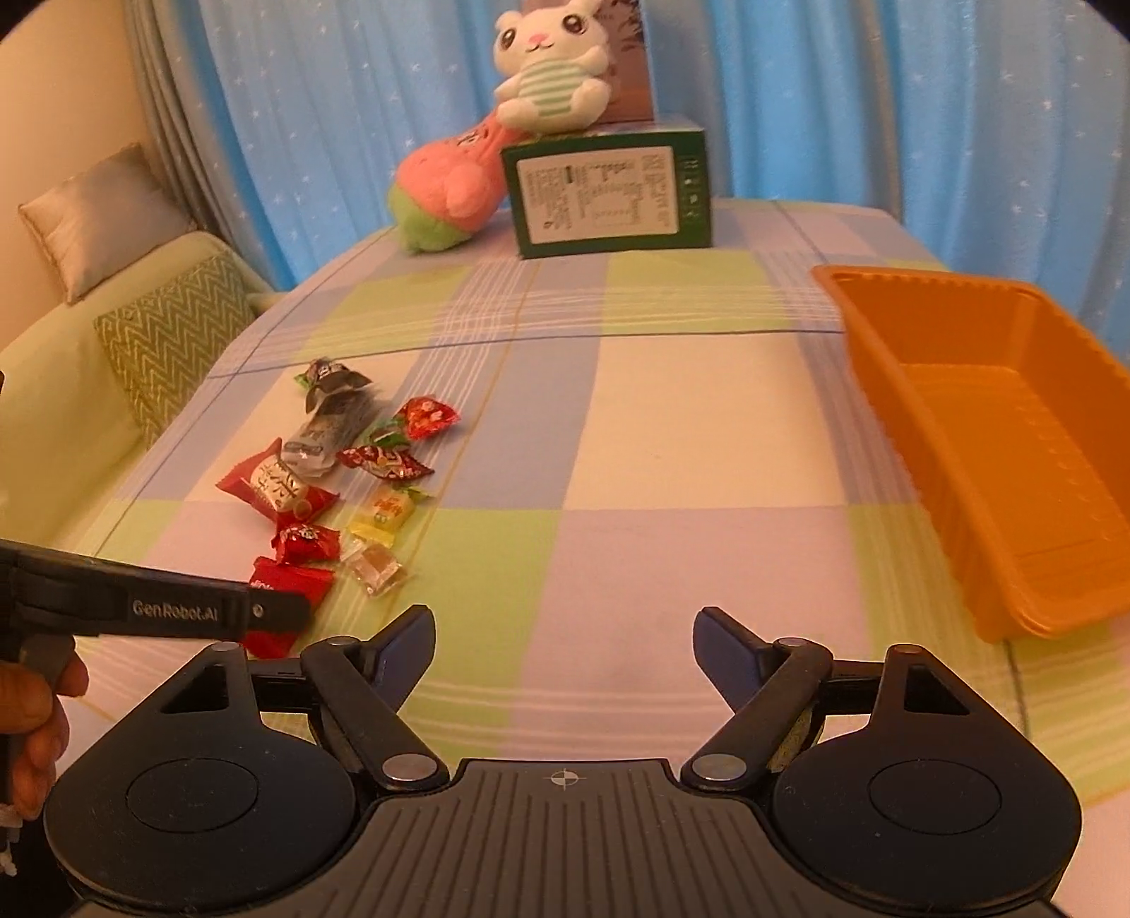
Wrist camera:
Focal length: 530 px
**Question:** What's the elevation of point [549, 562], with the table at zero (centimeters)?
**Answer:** roughly 0.0 cm

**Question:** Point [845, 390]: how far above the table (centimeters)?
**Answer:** roughly 0.0 cm

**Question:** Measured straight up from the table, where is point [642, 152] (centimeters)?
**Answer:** roughly 10.5 cm

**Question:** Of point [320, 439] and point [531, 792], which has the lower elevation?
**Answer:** point [320, 439]

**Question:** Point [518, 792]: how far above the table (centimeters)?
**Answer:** roughly 13.7 cm

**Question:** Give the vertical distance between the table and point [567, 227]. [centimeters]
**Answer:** roughly 3.1 cm

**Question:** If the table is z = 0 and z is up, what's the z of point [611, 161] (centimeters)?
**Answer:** roughly 9.8 cm

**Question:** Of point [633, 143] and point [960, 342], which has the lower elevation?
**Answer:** point [960, 342]

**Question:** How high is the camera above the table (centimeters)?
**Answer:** roughly 19.7 cm

